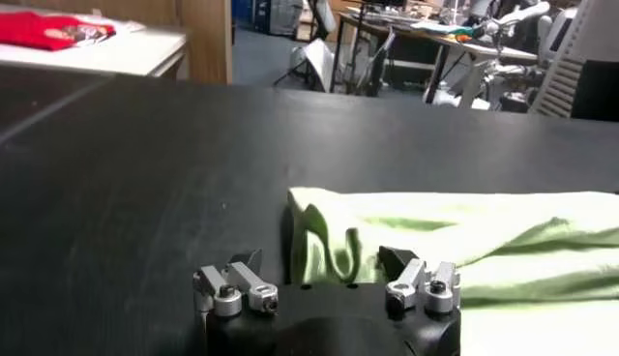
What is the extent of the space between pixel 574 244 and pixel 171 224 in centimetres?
33.1

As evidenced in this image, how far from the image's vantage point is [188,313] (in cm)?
18.8

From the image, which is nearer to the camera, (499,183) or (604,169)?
(499,183)

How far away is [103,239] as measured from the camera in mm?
227

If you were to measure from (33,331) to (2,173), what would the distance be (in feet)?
0.618

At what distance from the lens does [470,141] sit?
475mm

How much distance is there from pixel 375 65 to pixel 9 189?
6.974 feet

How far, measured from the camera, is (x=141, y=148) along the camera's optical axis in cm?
34.2

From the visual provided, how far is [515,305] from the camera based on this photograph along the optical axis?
0.802 ft

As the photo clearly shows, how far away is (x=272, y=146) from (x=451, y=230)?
22.2 cm

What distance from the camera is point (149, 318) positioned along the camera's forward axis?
181mm

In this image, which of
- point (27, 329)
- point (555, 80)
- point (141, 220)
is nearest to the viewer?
point (27, 329)

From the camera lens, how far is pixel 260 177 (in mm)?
323

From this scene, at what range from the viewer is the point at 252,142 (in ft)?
1.264

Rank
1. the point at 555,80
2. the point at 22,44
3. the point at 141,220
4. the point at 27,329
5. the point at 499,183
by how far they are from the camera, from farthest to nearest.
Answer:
the point at 555,80, the point at 22,44, the point at 499,183, the point at 141,220, the point at 27,329

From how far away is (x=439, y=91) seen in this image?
2839 mm

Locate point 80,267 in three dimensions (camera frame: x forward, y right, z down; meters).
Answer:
(0.205, -0.149, 0.057)

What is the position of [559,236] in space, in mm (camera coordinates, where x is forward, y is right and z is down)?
(259, 205, 47)

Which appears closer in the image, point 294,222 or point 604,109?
point 294,222

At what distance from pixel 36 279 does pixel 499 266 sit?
1.021 ft

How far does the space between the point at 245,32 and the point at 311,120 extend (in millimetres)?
6010

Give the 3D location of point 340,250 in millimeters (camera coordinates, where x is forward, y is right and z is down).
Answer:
(239, 23, 53)

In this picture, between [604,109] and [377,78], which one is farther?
[377,78]
